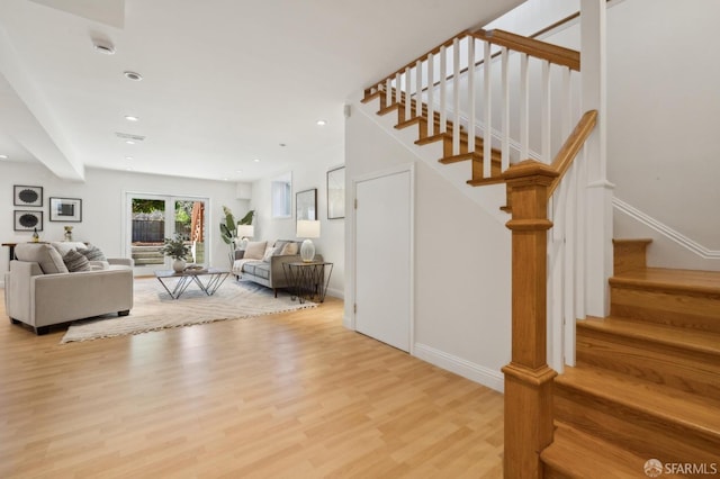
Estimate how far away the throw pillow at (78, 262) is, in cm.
379.9
